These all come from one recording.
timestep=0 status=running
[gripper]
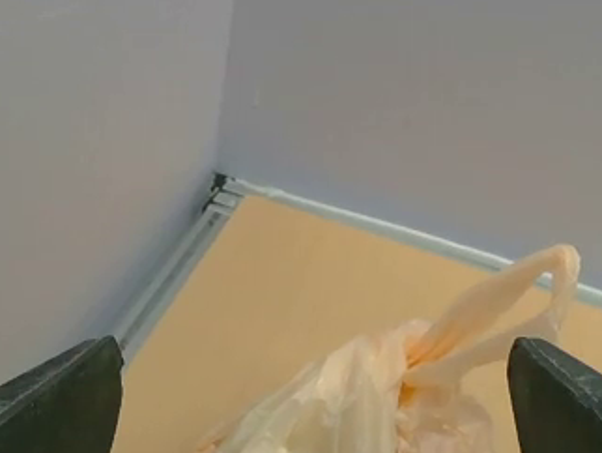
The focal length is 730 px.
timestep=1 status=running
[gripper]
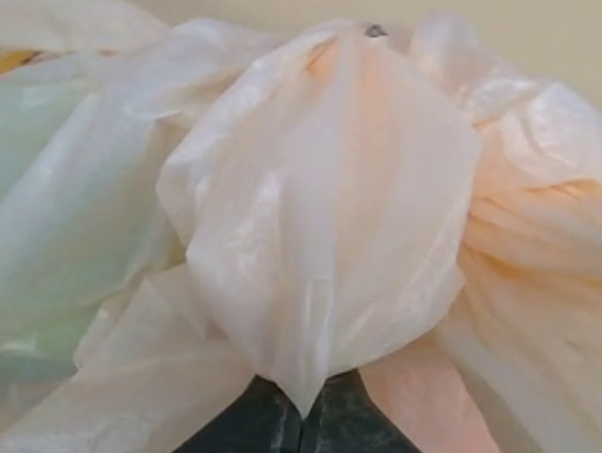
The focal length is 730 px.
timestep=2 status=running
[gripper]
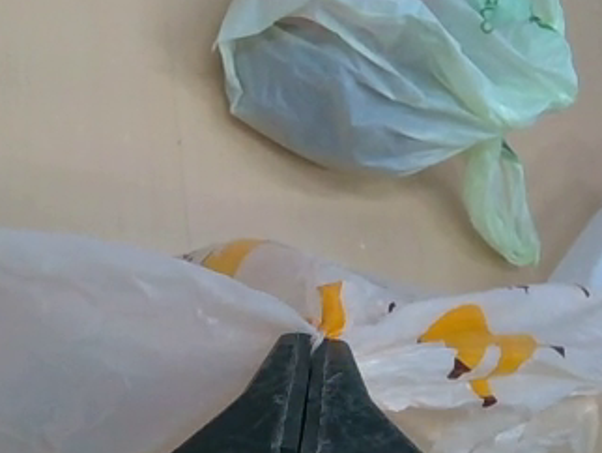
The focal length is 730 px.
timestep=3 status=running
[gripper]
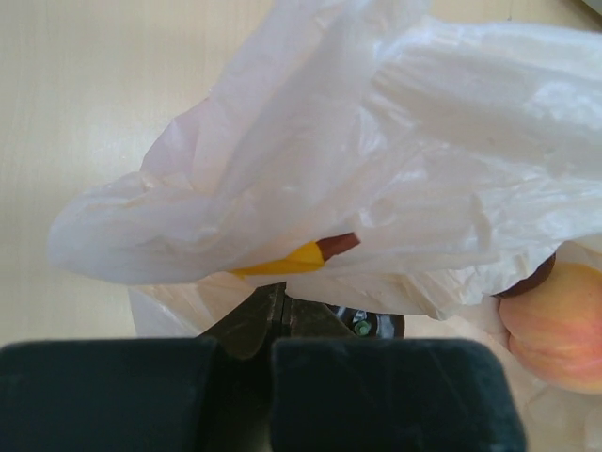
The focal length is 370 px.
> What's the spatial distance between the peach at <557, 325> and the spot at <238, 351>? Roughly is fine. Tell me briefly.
roughly 9 in
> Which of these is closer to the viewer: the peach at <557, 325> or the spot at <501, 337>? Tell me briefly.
The peach at <557, 325>.
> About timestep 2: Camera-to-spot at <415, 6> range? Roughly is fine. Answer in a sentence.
Its depth is about 17 in.
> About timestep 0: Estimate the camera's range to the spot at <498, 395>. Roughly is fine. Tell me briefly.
Approximately 27 in.
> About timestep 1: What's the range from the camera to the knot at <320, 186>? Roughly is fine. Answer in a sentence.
Its depth is about 4 in.
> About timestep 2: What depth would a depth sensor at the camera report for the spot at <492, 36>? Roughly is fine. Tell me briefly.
Close to 18 in.
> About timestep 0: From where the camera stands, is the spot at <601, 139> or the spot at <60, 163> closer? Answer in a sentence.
That's the spot at <60, 163>.
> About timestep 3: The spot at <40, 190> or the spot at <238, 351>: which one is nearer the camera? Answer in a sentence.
The spot at <238, 351> is in front.
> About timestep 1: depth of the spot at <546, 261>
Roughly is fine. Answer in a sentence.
The camera is 5 in from the spot at <546, 261>.
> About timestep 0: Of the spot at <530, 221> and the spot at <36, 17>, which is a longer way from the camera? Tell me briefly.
Farther: the spot at <530, 221>
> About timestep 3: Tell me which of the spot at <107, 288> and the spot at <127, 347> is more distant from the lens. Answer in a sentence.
The spot at <107, 288> is deeper.
